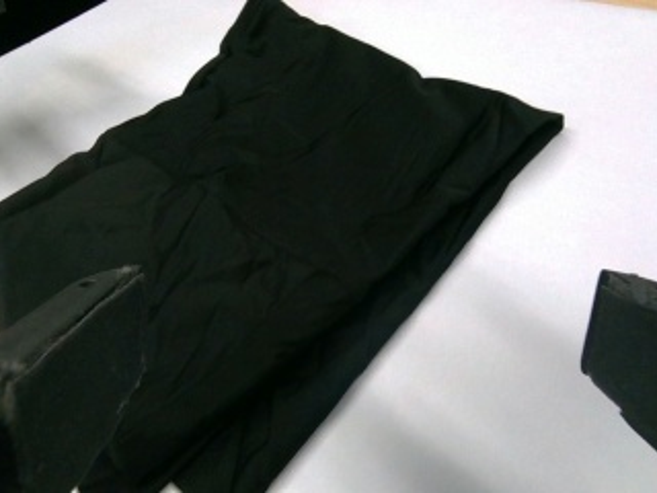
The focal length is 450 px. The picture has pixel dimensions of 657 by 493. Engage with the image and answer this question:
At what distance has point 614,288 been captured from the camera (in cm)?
7.7

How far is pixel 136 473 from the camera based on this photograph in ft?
0.521

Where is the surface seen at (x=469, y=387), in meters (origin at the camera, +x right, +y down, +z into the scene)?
(0.050, 0.050, 0.159)

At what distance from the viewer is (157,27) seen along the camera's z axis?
1.389ft

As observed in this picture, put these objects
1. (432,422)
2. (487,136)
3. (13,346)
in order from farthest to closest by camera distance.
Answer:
(487,136) > (432,422) > (13,346)

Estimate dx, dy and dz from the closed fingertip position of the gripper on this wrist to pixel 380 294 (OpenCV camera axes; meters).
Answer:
(0.015, 0.014, 0.075)

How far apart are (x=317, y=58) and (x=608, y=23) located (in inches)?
7.42

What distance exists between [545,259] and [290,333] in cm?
11.0

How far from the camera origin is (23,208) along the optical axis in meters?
0.274

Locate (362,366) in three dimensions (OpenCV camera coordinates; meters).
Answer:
(0.013, 0.045, 0.168)

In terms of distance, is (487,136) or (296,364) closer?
(296,364)

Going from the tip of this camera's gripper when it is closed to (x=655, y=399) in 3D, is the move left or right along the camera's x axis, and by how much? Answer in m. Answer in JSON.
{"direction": "right", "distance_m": 0.043}

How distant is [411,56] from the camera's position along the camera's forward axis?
12.01 inches

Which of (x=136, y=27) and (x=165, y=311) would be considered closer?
(x=165, y=311)

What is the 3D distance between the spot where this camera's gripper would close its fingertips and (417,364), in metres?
0.073

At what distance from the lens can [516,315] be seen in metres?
0.173

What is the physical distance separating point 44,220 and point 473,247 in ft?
0.791

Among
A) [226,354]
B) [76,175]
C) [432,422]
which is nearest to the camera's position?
[432,422]

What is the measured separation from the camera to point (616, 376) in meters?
0.075

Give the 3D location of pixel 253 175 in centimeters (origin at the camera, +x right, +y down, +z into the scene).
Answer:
(-4.1, -3.9, 24.6)

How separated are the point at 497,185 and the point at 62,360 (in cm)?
19.1

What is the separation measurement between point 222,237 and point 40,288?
97mm

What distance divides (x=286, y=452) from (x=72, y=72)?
399mm

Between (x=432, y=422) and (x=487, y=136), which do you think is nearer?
(x=432, y=422)

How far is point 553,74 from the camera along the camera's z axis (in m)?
0.263

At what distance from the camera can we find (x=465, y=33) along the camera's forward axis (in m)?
0.310

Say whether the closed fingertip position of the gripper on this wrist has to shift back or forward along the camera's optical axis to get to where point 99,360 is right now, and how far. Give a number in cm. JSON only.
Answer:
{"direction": "back", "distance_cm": 4.3}
